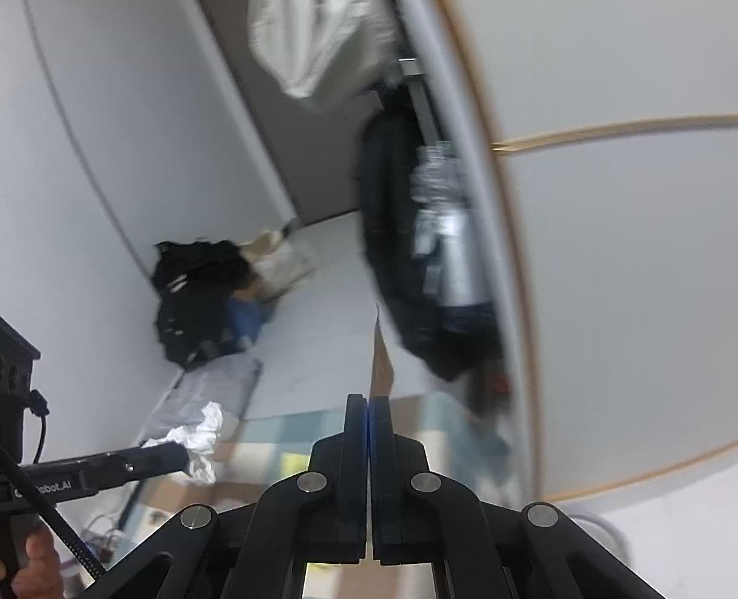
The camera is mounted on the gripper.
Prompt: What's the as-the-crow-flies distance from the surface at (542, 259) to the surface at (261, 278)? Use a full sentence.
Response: From the surface at (542, 259) to the surface at (261, 278) it is 1.459m.

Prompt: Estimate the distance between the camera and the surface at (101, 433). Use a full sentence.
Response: The distance between the lens and the surface at (101, 433) is 0.996m.

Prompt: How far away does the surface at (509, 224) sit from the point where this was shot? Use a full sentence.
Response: The surface at (509, 224) is at a depth of 0.266m.

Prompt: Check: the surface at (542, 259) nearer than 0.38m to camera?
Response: Yes.

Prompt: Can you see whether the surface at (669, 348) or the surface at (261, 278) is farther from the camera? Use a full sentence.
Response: Out of the surface at (669, 348) and the surface at (261, 278), the one further from the camera is the surface at (261, 278).

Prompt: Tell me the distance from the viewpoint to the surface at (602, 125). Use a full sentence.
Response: The distance between the lens and the surface at (602, 125) is 0.210m.

